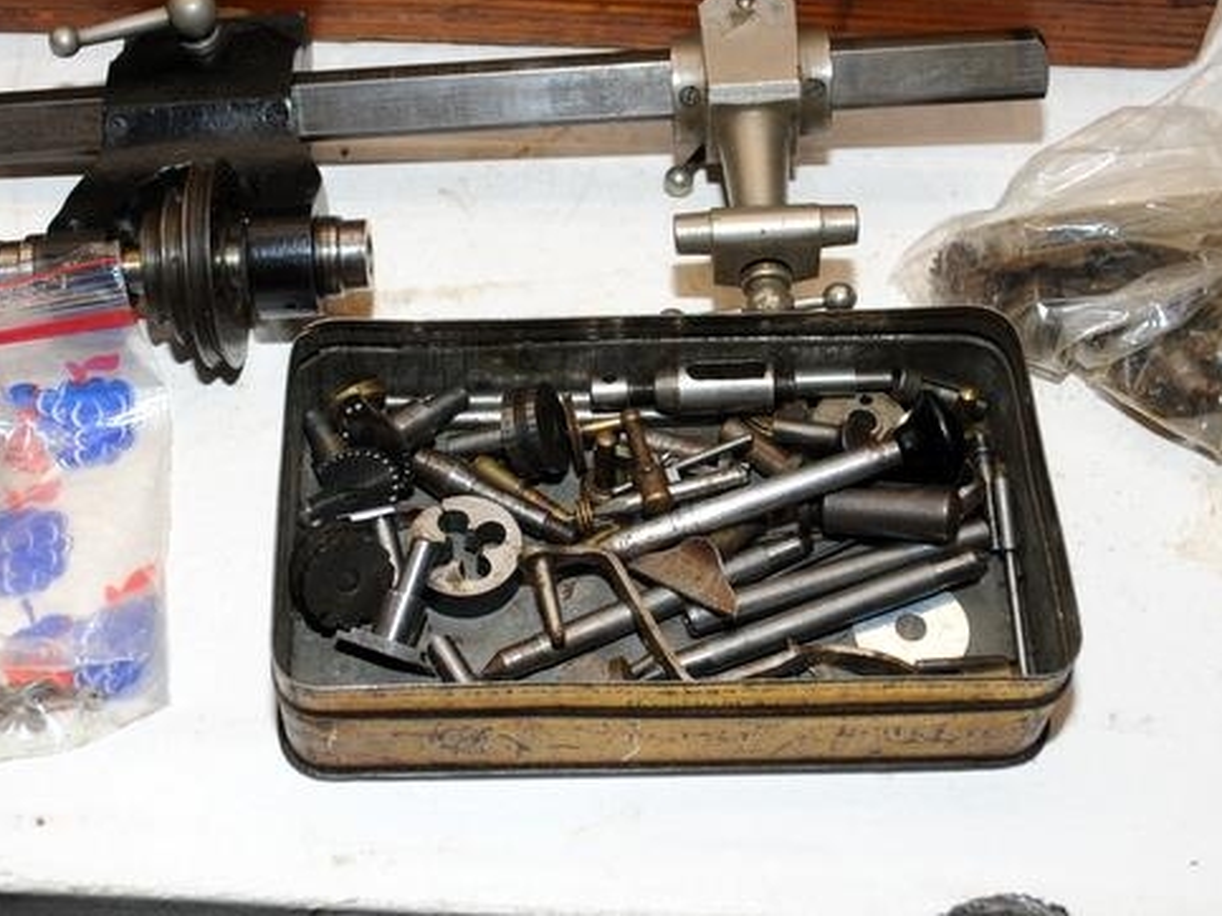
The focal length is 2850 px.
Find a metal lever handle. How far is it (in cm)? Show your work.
Location: (137, 24)
Endpoints: (51, 44), (216, 8)
Apparent span = sqrt((216 - 51)**2 + (44 - 8)**2) = 169 px
Actual span ~ 4.5 cm
Depth = focal length * actual span / apparent span = 2850 * 4.5 / 169 = 75.9 cm
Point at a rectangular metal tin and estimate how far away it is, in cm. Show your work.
Location: (669, 712)
Endpoints: (274, 590), (1063, 560)
Apparent span = sqrt((1063 - 274)**2 + (590 - 560)**2) = 790 px
Actual span ~ 18.9 cm
Depth = focal length * actual span / apparent span = 2850 * 18.9 / 790 = 68.2 cm
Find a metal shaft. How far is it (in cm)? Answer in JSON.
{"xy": [512, 92], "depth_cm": 75.8}
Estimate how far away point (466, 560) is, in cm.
71.6
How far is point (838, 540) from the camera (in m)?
0.727
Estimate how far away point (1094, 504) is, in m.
0.733
